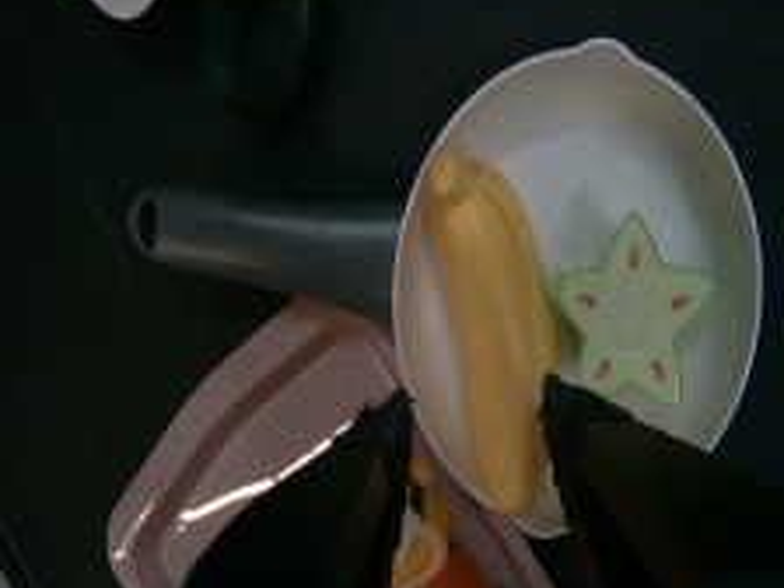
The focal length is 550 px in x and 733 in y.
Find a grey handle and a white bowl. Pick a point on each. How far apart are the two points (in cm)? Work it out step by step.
Grey handle: at (344, 253), depth ~ 17.8 cm
White bowl: at (589, 138), depth ~ 17.0 cm
Offset in the image plane ~ 8.2 cm
Depth offset = 17.8 - 17.0 = 0.8 cm
Distance = sqrt(offset in the image plane**2 + depth offset**2) = sqrt(8.2**2 + 0.8**2) = 8.2 cm
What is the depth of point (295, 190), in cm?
21.0
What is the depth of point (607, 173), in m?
0.17
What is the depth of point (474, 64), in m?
0.19
